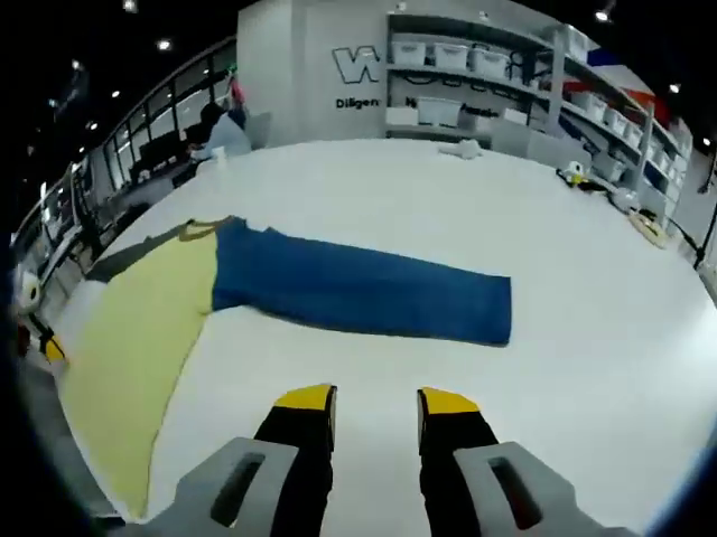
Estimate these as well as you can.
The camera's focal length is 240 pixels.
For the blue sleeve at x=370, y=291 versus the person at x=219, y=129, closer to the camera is the blue sleeve.
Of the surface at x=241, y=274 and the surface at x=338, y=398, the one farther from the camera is the surface at x=241, y=274.
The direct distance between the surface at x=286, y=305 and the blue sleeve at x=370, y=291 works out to 0.081 m.
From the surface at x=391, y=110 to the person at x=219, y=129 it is 1.517 m.
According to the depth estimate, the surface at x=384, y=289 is 0.229 m from the camera.
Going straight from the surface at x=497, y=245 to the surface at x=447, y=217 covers 0.091 m.
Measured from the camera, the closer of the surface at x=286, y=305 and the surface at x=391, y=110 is the surface at x=286, y=305.
